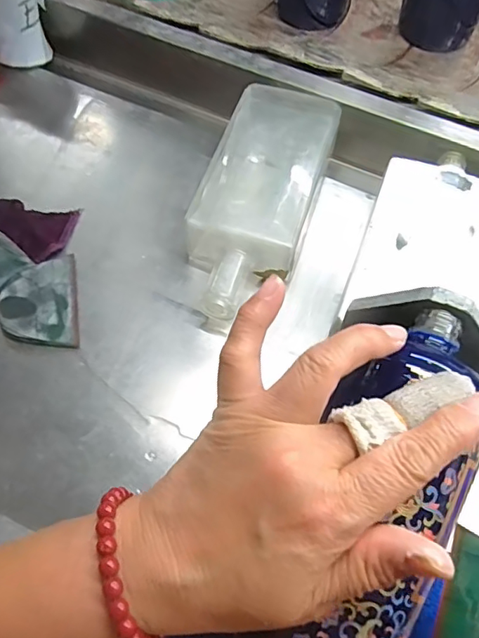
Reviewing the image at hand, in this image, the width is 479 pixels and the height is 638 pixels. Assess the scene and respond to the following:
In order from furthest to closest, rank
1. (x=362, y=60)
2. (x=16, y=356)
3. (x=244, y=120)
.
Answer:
(x=362, y=60) → (x=244, y=120) → (x=16, y=356)

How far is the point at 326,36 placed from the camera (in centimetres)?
54.1

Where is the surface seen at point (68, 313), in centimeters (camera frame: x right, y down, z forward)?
(-13.3, -0.4, 41.2)

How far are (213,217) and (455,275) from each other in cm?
18.8

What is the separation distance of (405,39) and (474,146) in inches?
6.33

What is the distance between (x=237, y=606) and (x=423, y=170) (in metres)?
0.369

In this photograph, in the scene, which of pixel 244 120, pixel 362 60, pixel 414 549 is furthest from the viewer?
pixel 362 60

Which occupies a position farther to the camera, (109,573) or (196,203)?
(196,203)

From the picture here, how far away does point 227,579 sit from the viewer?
7.30 inches

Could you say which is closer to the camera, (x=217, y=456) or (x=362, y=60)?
(x=217, y=456)

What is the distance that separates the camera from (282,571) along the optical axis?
181 mm

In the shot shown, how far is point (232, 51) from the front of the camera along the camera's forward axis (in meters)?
0.506

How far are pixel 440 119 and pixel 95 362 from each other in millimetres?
370

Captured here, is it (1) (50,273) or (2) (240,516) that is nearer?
(2) (240,516)

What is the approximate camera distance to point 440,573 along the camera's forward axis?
0.173m

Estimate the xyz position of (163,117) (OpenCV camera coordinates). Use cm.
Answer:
(-7.6, -20.1, 53.8)

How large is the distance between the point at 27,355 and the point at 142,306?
0.094 metres

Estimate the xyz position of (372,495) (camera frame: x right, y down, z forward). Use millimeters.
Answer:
(48, 64, 186)

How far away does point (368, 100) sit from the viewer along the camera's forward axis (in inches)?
19.27

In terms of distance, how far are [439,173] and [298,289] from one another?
0.149m

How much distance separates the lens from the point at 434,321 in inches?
10.95

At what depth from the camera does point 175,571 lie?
0.192 meters

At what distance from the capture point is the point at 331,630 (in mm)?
213
